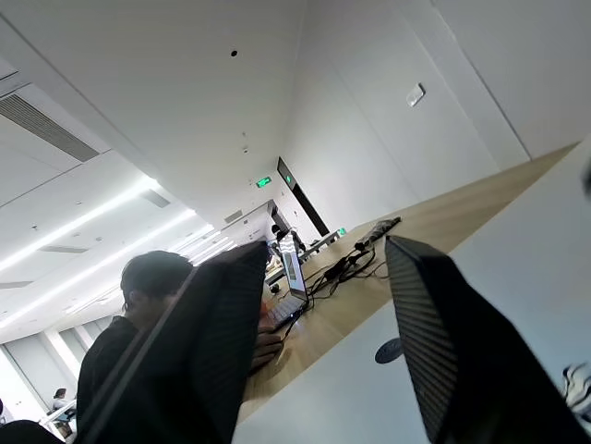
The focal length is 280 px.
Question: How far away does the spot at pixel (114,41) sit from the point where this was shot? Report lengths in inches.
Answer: 58.4 in

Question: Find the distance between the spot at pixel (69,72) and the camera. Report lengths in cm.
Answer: 148.4 cm

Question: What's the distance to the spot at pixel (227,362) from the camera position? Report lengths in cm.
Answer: 6.8 cm

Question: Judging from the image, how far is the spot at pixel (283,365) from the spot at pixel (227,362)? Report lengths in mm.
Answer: 564 mm

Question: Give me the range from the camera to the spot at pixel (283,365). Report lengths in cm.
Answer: 57.9 cm

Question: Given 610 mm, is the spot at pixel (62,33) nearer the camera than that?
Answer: No

